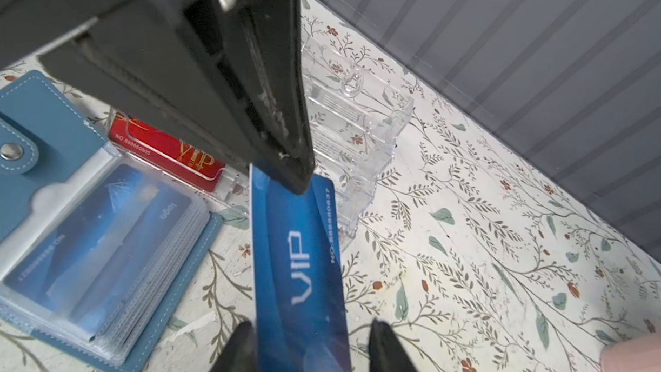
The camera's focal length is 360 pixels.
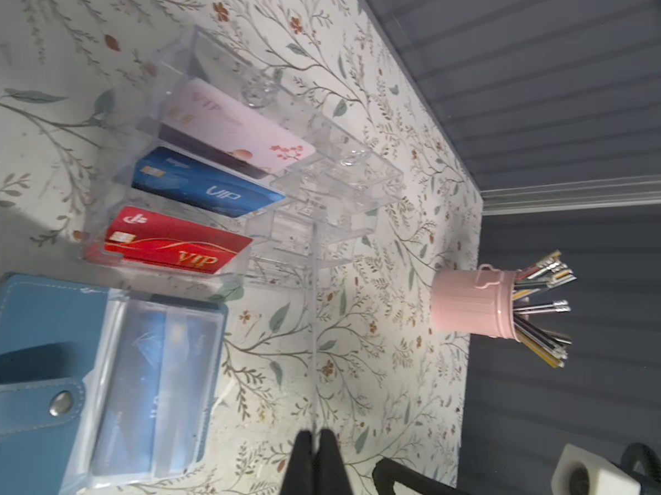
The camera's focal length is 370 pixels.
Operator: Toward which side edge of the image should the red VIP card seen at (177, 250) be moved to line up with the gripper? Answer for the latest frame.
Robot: Right.
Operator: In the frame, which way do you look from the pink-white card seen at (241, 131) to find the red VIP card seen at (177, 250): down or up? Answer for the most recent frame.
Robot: Down.
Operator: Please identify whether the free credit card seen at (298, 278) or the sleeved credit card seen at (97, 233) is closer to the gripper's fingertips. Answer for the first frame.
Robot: The free credit card.
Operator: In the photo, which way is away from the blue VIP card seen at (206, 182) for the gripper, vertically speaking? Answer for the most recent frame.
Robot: Down.
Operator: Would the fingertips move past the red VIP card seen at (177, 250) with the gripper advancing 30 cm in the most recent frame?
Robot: Yes.
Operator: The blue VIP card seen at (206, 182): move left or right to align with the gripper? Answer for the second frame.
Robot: Right.
